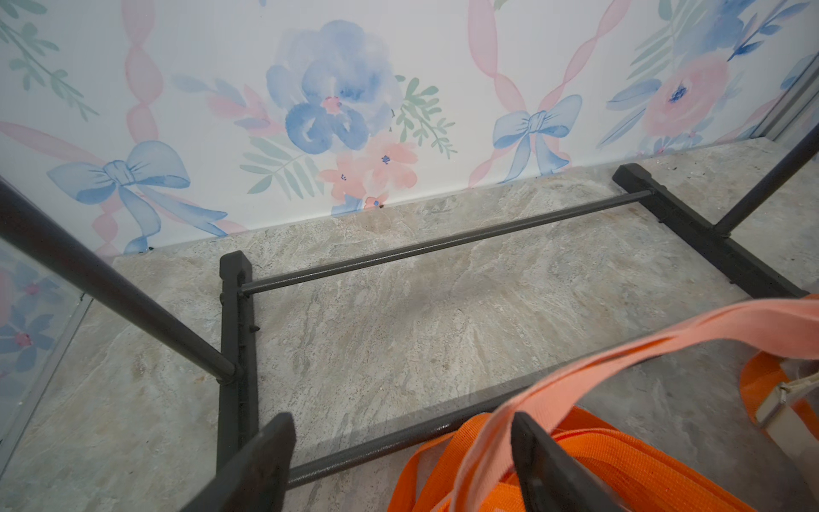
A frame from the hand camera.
How close are the fingertips to the post at x=132, y=306, distance-wise?
(a) 17.9 cm
(b) 7.2 cm
(c) 11.3 cm
Answer: (a)
